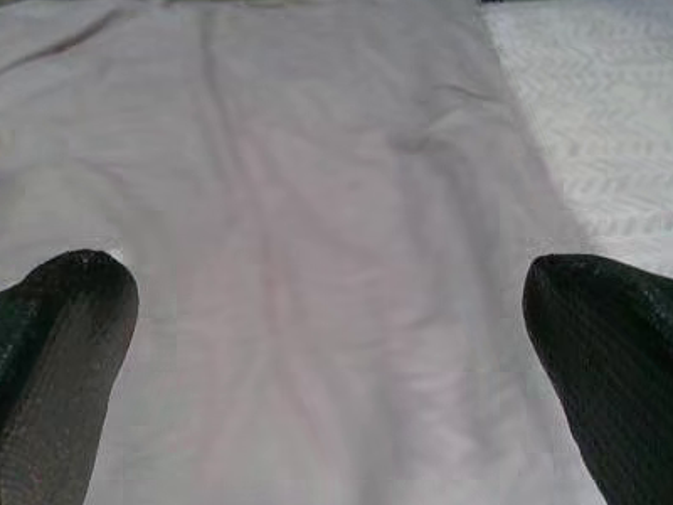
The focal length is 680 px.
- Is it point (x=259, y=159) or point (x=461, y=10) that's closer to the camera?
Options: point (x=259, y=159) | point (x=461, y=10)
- point (x=259, y=159)
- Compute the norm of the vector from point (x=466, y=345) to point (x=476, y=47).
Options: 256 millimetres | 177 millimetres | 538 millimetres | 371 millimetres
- 538 millimetres
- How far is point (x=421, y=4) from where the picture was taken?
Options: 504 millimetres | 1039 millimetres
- 1039 millimetres
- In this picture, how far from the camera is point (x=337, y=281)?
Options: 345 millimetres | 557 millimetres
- 557 millimetres
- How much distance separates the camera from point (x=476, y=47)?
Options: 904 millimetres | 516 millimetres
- 904 millimetres
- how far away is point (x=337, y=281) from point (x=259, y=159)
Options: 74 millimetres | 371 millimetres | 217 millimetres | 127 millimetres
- 217 millimetres
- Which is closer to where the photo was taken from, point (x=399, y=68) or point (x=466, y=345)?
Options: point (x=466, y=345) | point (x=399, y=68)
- point (x=466, y=345)
